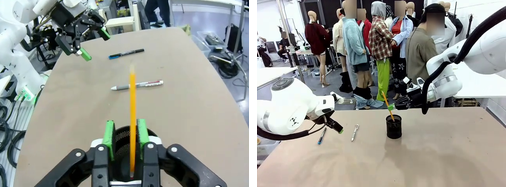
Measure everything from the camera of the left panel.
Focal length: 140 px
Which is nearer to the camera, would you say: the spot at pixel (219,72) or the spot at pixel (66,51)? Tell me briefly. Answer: Pretty sure it's the spot at pixel (66,51).
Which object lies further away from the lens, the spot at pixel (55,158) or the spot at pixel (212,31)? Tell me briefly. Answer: That's the spot at pixel (212,31).
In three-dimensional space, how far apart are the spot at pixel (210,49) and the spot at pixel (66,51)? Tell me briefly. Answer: 1.901 metres
